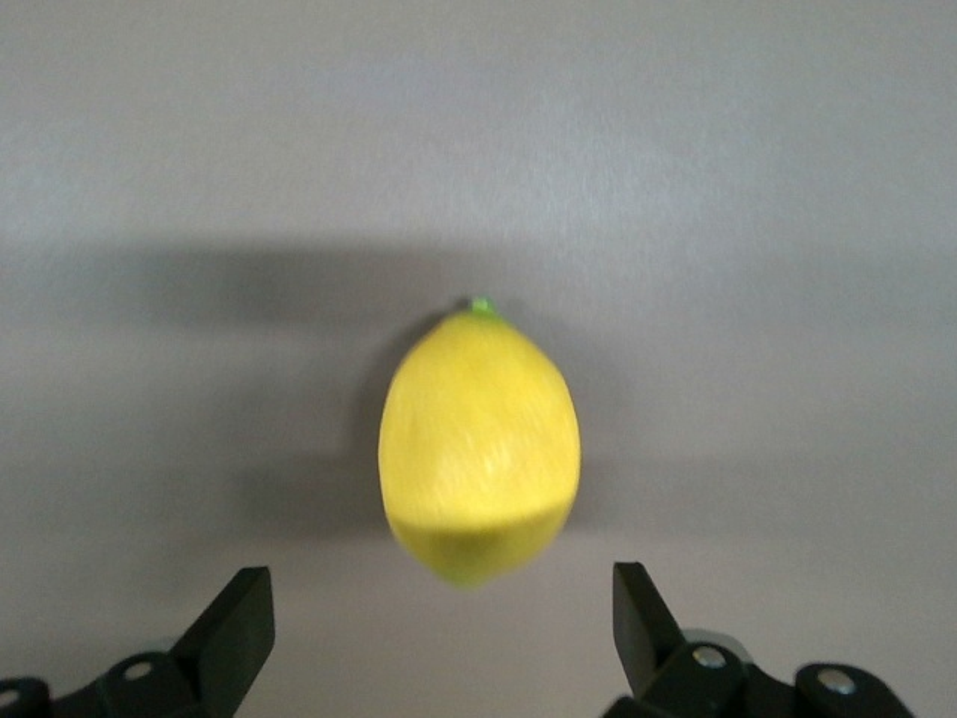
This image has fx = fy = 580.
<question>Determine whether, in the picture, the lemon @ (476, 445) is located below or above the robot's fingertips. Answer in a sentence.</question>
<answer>In the picture, the lemon @ (476, 445) is above the robot's fingertips.</answer>
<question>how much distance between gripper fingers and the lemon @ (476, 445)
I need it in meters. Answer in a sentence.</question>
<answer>The distance from the fingertips to the lemon @ (476, 445) is 0.04 m.</answer>
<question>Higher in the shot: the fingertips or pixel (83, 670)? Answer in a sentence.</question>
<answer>In the shot, the fingertips appear higher than pixel (83, 670).</answer>
